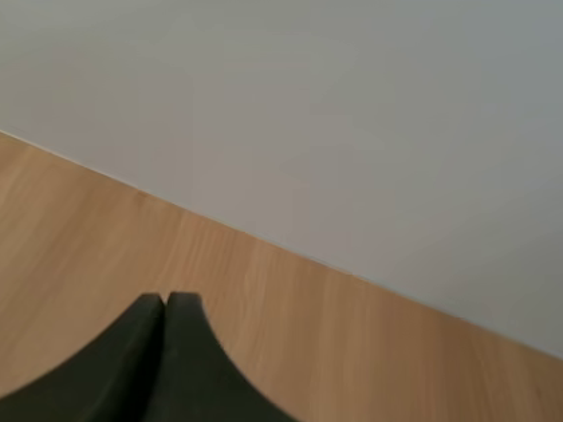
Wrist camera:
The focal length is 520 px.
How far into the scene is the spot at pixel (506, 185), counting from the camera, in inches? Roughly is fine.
It's about 18 inches away.
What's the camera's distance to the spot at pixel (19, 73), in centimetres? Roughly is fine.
Depth: 47 centimetres.
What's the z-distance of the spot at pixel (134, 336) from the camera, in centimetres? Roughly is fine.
Its depth is about 9 centimetres.
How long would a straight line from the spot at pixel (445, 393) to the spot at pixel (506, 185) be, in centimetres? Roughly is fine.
My estimate is 21 centimetres.
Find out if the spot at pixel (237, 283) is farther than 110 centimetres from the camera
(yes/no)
no
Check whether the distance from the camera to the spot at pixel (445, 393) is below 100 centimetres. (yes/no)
yes
